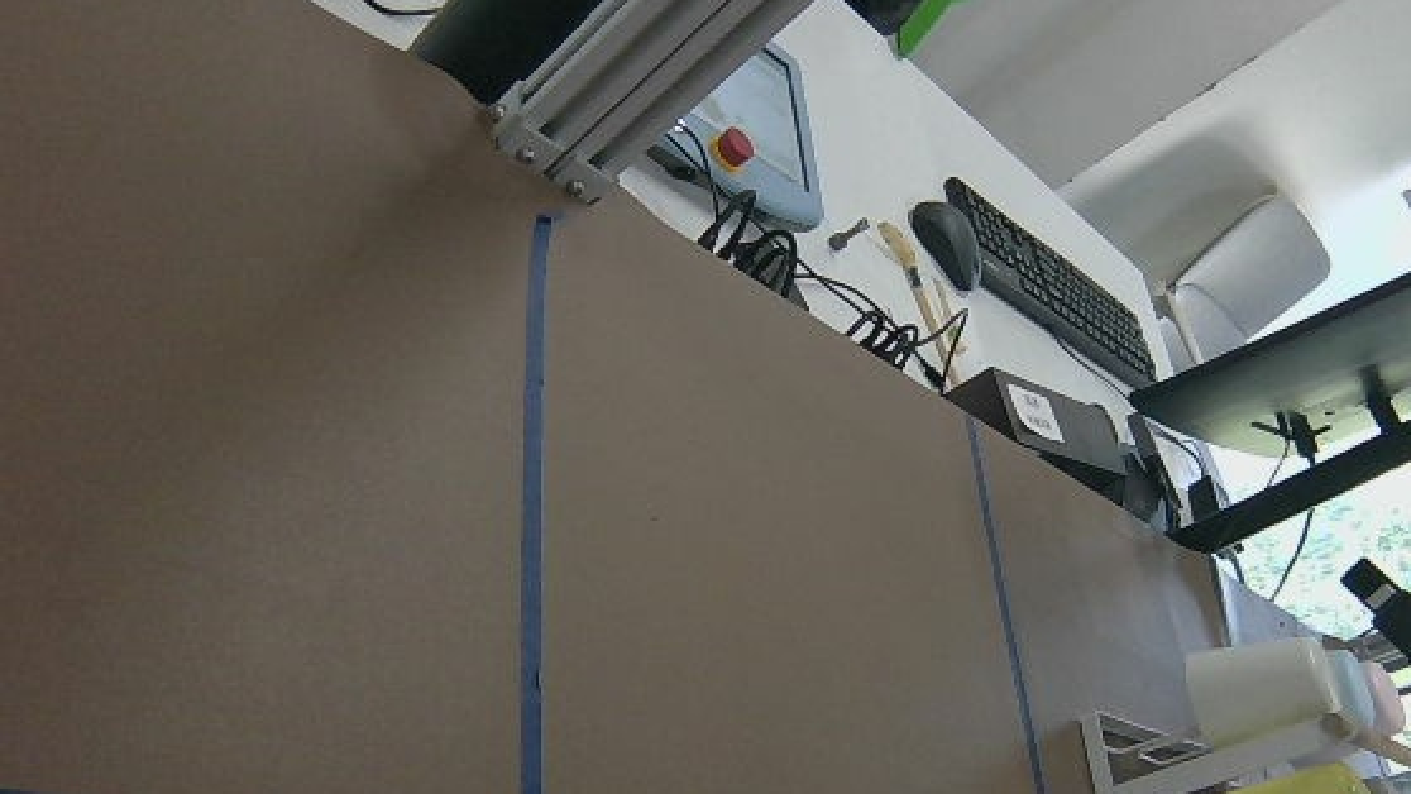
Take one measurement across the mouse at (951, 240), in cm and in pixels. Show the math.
True size ≈ 10.0 cm
Opposite edges: (923, 204), (980, 277)
Apparent size = sqrt((980 - 923)^2 + (277 - 204)^2) = 93 px
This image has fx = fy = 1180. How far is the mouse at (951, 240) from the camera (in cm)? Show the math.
Depth = focal length * true size / apparent size = 1180 * 10.0 / 93 = 126.9 cm
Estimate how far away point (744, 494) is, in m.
0.657
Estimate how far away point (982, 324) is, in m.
1.286
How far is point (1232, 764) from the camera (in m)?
0.752
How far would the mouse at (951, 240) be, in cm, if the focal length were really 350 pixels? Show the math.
Depth = focal length * true size / apparent size = 350 * 10.0 / 93 = 37.6 cm
